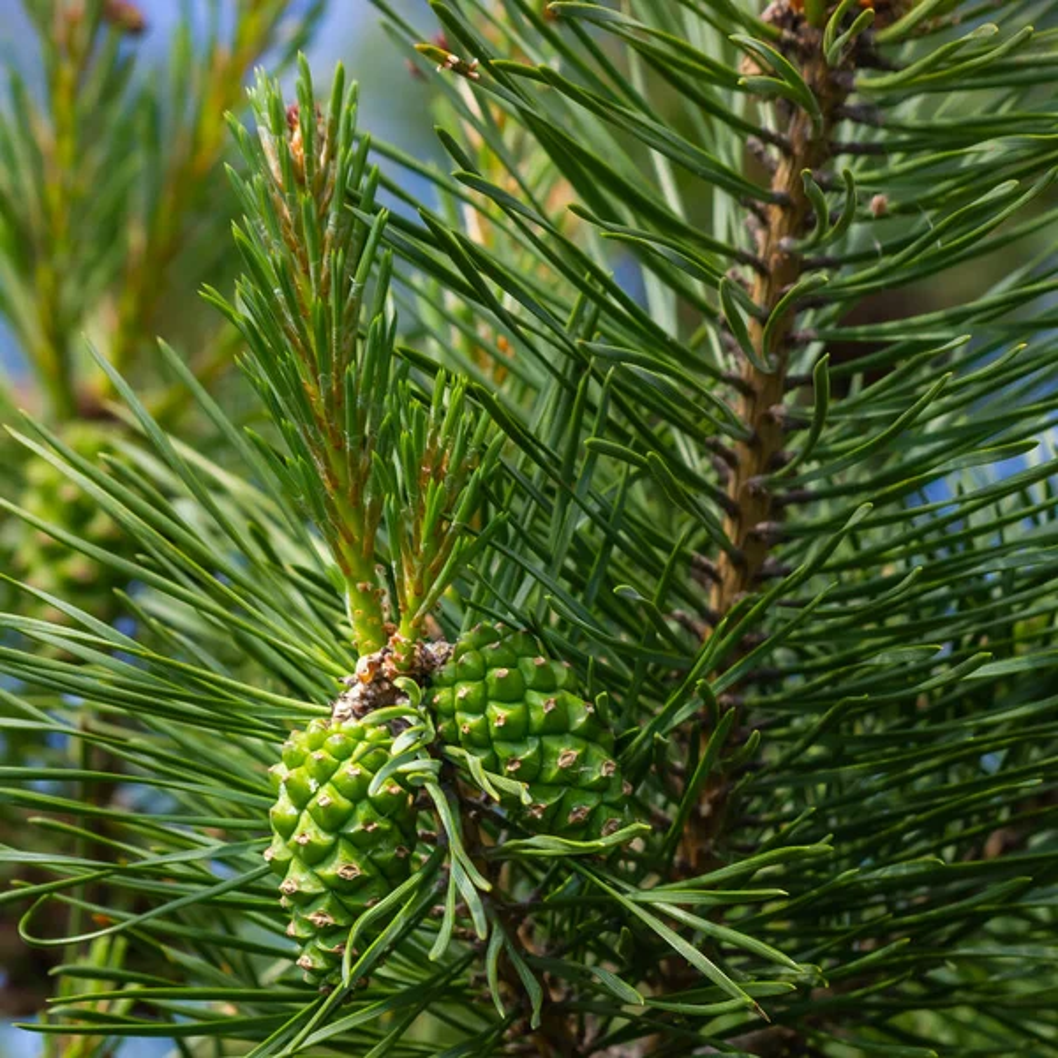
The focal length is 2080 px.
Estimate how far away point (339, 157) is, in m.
0.28
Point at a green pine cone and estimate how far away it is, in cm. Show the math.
Position in the image: (335, 836)
Edges: (325, 981), (346, 723)
Size in pixels = sqrt((346 - 325)^2 + (981 - 723)^2) = 259 px
Physical size: about 3.5 cm
Depth = focal length * physical size / size in pixels = 2080 * 3.5 / 259 = 28.1 cm
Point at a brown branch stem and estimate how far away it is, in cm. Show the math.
Position in the image: (766, 387)
Edges: (695, 873), (815, 34)
Size in pixels = sqrt((815 - 695)^2 + (873 - 34)^2) = 848 px
Physical size: about 13.5 cm
Depth = focal length * physical size / size in pixels = 2080 * 13.5 / 848 = 33.1 cm
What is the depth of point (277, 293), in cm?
28.0
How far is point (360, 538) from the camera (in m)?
0.29
